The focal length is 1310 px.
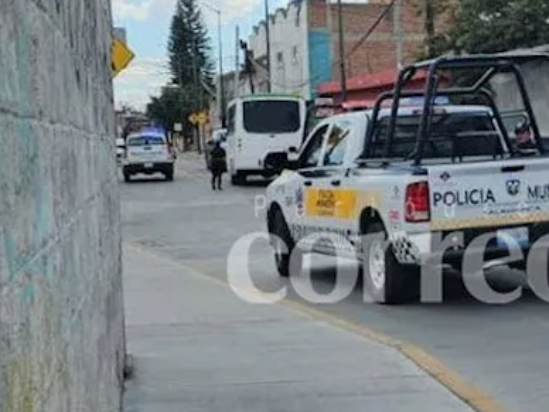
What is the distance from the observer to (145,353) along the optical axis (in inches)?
388

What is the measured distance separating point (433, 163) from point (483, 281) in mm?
2380

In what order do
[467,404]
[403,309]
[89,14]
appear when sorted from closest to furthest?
1. [89,14]
2. [467,404]
3. [403,309]

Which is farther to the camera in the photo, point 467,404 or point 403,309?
point 403,309

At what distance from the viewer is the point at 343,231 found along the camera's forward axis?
526 inches

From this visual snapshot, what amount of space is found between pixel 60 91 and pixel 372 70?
63.3 metres

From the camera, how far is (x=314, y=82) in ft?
219

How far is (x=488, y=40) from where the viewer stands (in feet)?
124

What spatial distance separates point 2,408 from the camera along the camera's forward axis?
214cm

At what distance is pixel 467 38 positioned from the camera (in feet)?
126

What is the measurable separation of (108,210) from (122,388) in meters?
1.66

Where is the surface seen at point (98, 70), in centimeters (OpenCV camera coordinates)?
(-88, -68, 675)

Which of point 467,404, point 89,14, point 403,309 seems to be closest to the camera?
point 89,14

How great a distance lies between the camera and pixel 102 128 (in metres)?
6.89

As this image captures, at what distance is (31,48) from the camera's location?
9.69 ft

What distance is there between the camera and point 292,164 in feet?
50.8

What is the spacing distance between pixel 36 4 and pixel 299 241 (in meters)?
11.9

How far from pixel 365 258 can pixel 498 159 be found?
177 centimetres

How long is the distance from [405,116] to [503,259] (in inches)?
105

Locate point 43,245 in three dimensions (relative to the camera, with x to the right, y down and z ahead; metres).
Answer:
(-0.50, 0.09, 2.95)

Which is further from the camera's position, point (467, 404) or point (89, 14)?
point (467, 404)

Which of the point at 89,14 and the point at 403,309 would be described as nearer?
the point at 89,14

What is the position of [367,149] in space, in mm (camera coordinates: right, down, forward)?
(981, -594, 13780)
